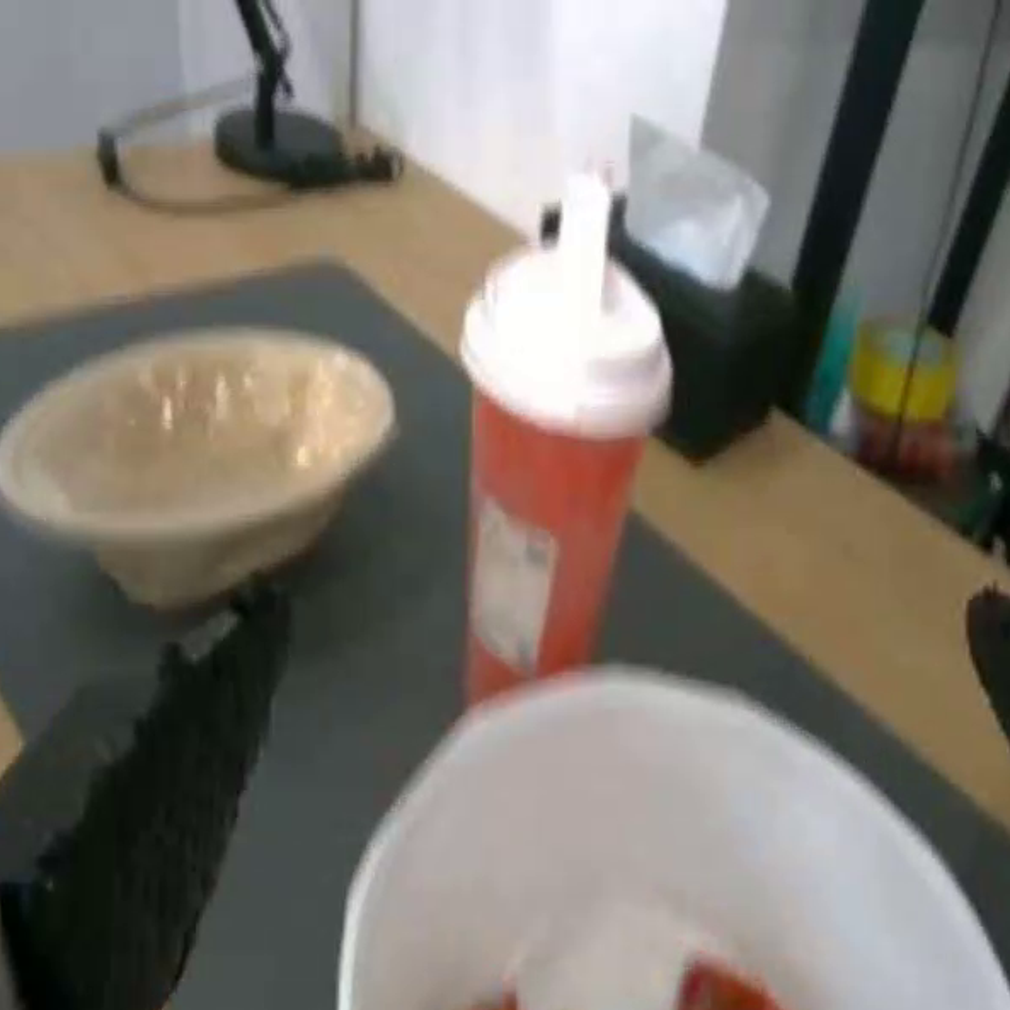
Operator: If you measured the white bowl at pixel (x=191, y=457) with a tape, what would you get along its longest side?
Robot: Approx. 20.1 cm.
Operator: The white bowl at pixel (x=191, y=457) and the white lid: which of them is farther from the lens?
Robot: The white bowl.
Operator: distance the white lid at pixel (x=561, y=334) and the white bowl at pixel (x=191, y=457)
Robot: Approx. 28.9 cm.
